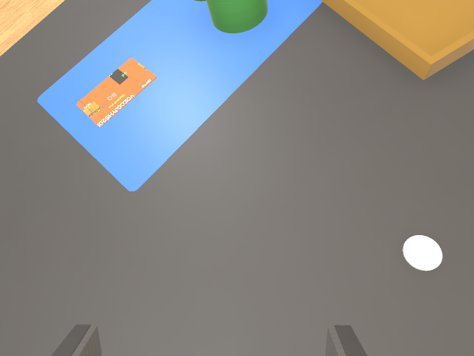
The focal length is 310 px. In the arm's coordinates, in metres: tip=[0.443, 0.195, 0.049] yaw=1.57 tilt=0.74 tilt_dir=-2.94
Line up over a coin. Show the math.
Coin: at (422, 253)
Where the gripper would land, going straight down: (262, 331)
Gap right in the picture ≈ 0.117 m
Gap up in the picture ≈ 0.050 m
Picture right, in the arm's axes = (cos(yaw), sin(yaw)) = (cos(1.57), sin(1.57)) = (0.001, 1.000)
Picture up, in the arm's axes = (-sin(yaw), cos(yaw)) = (-1.000, 0.001)
Move = gap right × picture right + gap up × picture up = 0.117 × (0.001, 1.000) + 0.050 × (-1.000, 0.001) = (-0.050, 0.117) m
Target = tip + move = (0.443, 0.195) + (-0.050, 0.117) = (0.393, 0.312) m
Length of the move = √((-0.050)² + 0.117²) = 0.127 m
Lined up to begin with (within 0.02 m)? 0.127 ≥ 0.02, so no
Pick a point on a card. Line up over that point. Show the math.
Card: at (115, 91)
Where the gripper would land, going straight down: (262, 331)
Gap right in the picture ≈ -0.161 m
Gap up in the picture ≈ 0.245 m
Picture right, in the arm's axes = (cos(yaw), sin(yaw)) = (cos(1.57), sin(1.57)) = (0.001, 1.000)
Picture up, in the arm's axes = (-sin(yaw), cos(yaw)) = (-1.000, 0.001)
Move = gap right × picture right + gap up × picture up = -0.161 × (0.001, 1.000) + 0.245 × (-1.000, 0.001) = (-0.245, -0.161) m
Target = tip + move = (0.443, 0.195) + (-0.245, -0.161) = (0.198, 0.034) m
Length of the move = √((-0.245)² + (-0.161)²) = 0.293 m
Lined up to begin with (within 0.02 m)? 0.293 ≥ 0.02, so no
